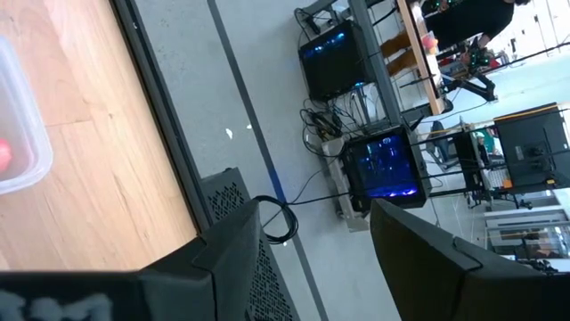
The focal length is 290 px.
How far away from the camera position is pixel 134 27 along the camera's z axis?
0.324 meters

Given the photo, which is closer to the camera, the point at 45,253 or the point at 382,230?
the point at 382,230

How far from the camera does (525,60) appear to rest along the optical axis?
3379 millimetres

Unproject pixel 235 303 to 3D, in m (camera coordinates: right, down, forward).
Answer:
(-0.013, 0.036, 0.074)

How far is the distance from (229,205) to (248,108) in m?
1.079

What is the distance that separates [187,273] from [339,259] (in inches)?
86.72

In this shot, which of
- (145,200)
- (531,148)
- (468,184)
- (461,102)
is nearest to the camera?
(145,200)

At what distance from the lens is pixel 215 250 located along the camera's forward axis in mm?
67

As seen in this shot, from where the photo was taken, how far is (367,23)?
2135 mm

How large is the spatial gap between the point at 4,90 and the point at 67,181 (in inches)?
3.33

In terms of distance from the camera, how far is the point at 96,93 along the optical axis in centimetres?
28.8

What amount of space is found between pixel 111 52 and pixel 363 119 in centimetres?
246.6

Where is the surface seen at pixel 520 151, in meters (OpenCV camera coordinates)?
(1.678, -0.081, 2.049)

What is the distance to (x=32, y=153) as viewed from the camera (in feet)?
0.672

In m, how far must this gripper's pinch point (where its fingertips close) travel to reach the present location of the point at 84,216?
0.247

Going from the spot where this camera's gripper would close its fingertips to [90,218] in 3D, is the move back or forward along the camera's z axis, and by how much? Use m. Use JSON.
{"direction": "forward", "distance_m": 0.152}

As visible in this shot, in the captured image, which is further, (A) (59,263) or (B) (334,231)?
(B) (334,231)

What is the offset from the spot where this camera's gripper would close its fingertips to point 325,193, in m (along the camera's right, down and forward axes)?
(0.279, 0.210, 2.053)

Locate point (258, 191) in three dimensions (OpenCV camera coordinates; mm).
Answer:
(-158, 162, 1624)

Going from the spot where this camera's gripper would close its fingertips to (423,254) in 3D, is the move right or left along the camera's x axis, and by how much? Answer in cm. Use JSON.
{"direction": "right", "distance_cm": 2.3}

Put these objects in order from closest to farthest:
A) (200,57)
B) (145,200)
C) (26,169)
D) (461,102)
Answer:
1. (26,169)
2. (145,200)
3. (200,57)
4. (461,102)

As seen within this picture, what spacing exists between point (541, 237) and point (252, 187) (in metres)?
4.617

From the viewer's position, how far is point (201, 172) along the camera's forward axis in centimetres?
135.6

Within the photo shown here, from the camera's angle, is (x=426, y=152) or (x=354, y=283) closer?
(x=354, y=283)

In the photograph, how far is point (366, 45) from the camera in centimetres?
214.9

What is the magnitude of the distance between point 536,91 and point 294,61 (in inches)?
123.94

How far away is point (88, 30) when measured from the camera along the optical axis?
295mm
